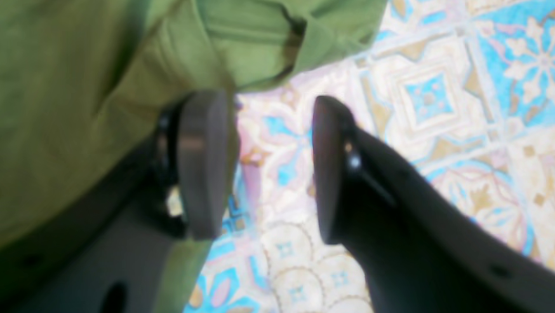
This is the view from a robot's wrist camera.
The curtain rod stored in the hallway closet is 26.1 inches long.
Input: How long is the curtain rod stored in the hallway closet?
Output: The curtain rod is 26.1 inches long.
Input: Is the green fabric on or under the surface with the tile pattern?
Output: On
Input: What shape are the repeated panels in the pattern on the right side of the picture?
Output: The panels are square.
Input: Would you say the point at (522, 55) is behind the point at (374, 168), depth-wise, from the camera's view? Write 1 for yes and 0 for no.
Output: 1
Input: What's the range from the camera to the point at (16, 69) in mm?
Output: 191
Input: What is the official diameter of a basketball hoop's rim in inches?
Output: A basketball hoop's rim is 18 inches in diameter.
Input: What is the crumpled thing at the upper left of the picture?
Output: It is a piece of green fabric.
